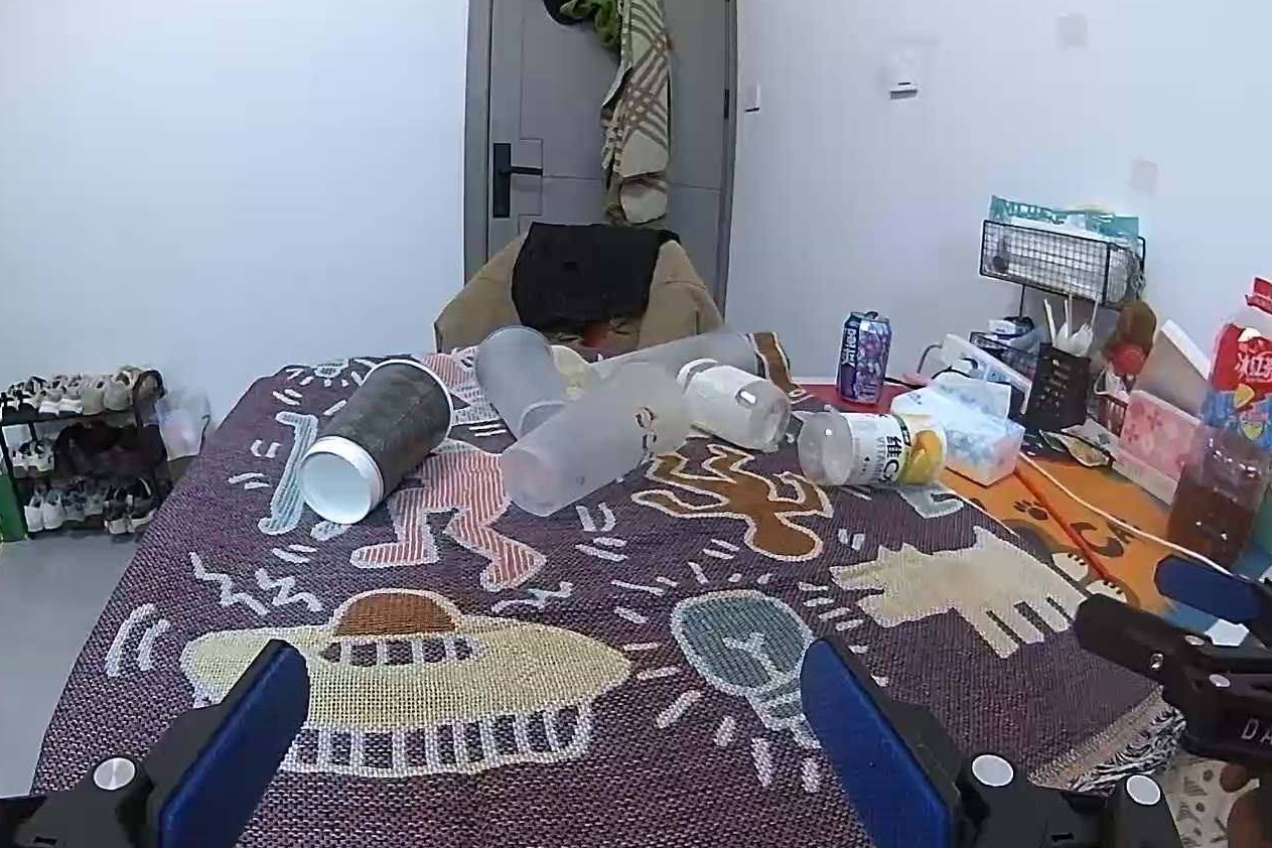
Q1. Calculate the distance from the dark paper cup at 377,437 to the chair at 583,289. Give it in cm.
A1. 86.0 cm or so.

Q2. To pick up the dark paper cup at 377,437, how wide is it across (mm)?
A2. Probably around 74 mm.

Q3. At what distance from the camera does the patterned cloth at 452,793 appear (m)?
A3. The camera is 0.233 m from the patterned cloth at 452,793.

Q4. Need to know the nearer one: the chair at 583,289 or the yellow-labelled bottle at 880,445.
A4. That's the yellow-labelled bottle.

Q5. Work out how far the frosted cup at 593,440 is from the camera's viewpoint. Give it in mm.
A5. Approximately 458 mm.

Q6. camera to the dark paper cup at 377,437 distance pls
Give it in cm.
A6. It's roughly 43.2 cm from the lens.

